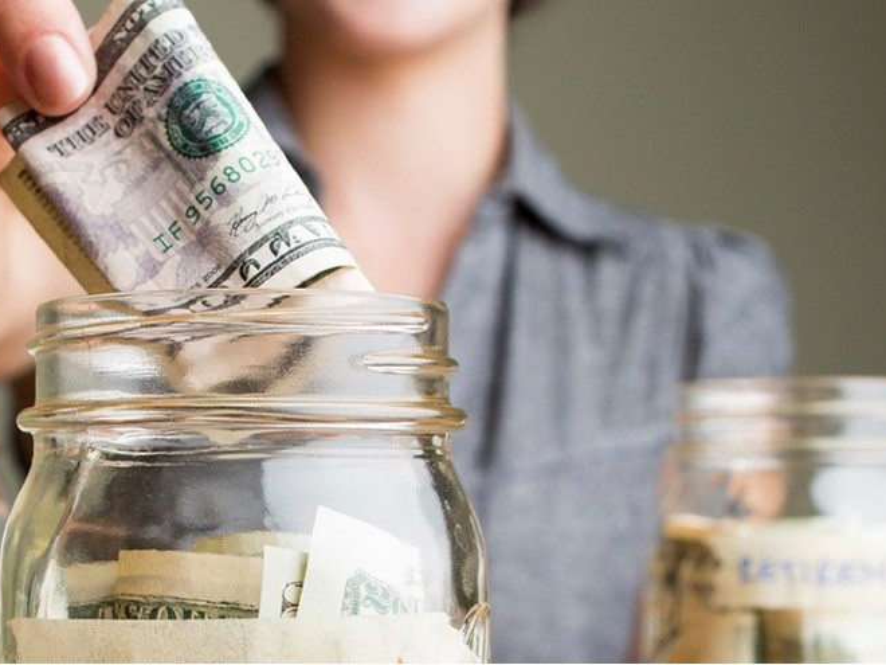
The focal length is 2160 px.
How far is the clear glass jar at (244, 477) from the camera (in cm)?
42.0
